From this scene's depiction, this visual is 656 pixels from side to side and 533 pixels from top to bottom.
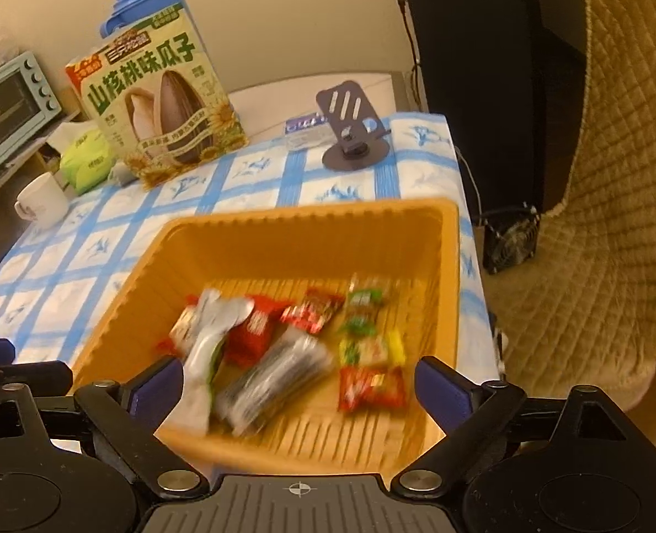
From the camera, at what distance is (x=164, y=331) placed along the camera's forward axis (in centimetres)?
35.4

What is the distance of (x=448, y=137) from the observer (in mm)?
527

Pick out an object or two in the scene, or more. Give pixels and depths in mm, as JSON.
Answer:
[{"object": "red sweet", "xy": [372, 389], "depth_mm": 262}, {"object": "silver pouch", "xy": [204, 350], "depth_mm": 298}]

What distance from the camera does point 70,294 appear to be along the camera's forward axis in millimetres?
469

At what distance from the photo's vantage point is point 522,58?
2.477 feet

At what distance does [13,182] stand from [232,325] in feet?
4.656

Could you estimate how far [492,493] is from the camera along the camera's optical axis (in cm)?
5.3

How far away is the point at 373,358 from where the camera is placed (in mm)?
286

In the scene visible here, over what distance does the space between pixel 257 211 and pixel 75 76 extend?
1.249 feet

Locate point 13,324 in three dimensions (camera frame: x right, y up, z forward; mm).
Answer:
(-448, -85, 463)

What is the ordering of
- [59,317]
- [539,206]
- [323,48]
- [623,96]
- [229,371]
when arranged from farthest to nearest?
1. [323,48]
2. [539,206]
3. [623,96]
4. [59,317]
5. [229,371]

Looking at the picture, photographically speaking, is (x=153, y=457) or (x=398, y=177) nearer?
(x=153, y=457)

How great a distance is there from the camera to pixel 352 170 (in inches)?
19.32

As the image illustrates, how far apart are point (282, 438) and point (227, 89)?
47.55 inches

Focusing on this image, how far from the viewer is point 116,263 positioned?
489 millimetres

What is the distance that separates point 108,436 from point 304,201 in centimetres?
42.1

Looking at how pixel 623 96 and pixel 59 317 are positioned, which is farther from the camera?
pixel 623 96

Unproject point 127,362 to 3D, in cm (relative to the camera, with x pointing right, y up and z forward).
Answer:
(-16.8, -8.2, 31.3)
